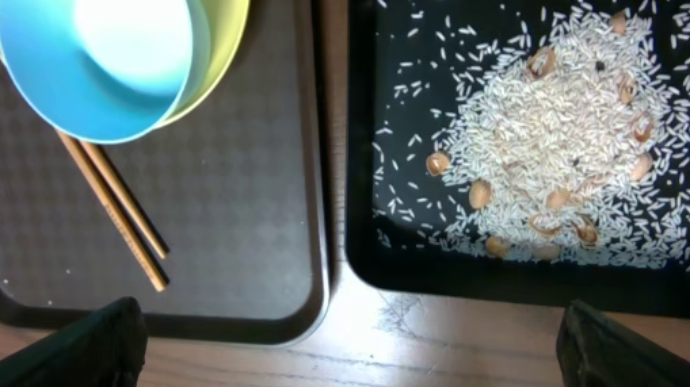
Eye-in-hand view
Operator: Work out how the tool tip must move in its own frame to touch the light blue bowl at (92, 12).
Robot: Left: 0.166 metres, then up: 0.052 metres, then forward: 0.231 metres
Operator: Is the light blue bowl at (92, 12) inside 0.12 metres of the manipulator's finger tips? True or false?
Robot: False
